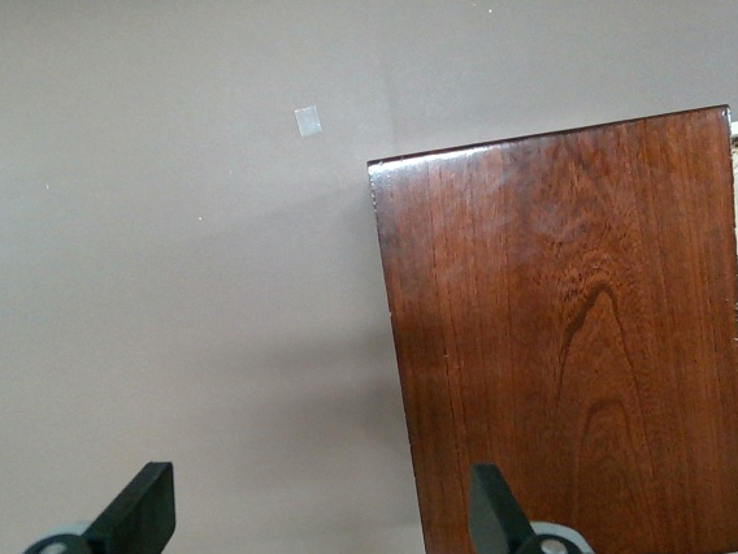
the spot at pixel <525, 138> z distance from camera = 36.3 centimetres
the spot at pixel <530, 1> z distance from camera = 54.7 centimetres
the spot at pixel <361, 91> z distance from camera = 56.0 centimetres
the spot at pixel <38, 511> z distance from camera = 62.4 centimetres
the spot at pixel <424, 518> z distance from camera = 39.9 centimetres
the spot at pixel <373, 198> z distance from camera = 36.7 centimetres
